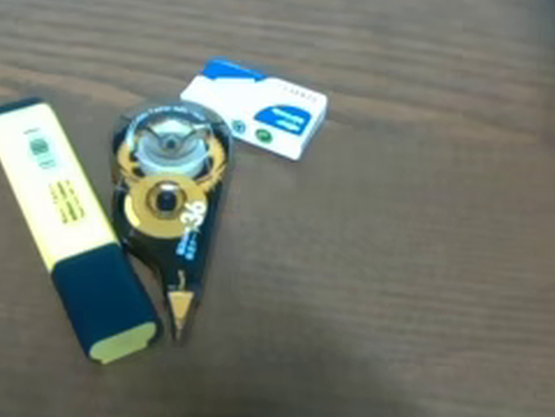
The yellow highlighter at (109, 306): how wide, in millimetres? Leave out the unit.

24

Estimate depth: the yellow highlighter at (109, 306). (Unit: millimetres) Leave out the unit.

236

